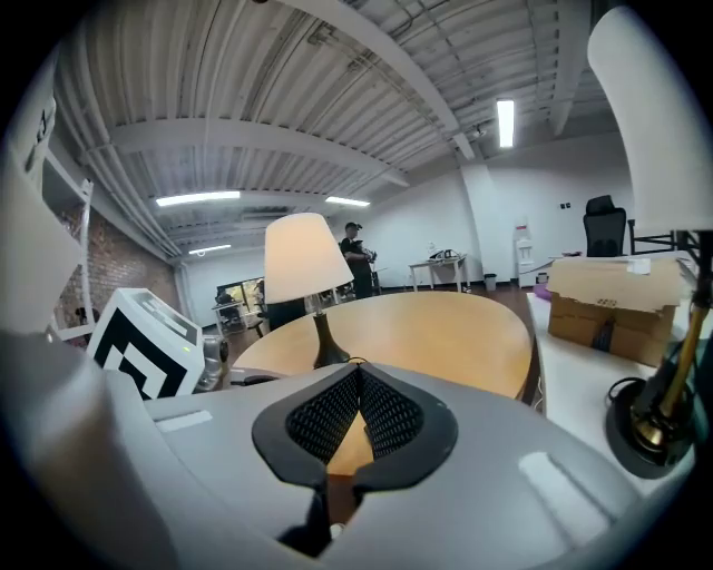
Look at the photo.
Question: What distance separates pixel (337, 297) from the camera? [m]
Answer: About 4.977 m from the camera.

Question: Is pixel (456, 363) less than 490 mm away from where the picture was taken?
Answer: yes

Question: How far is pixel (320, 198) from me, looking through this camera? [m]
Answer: It's about 4.084 m away.

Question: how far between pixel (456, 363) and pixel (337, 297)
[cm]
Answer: I get 476.8 cm.

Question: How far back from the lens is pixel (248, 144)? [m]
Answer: Around 1.445 m.

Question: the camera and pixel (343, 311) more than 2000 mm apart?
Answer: no

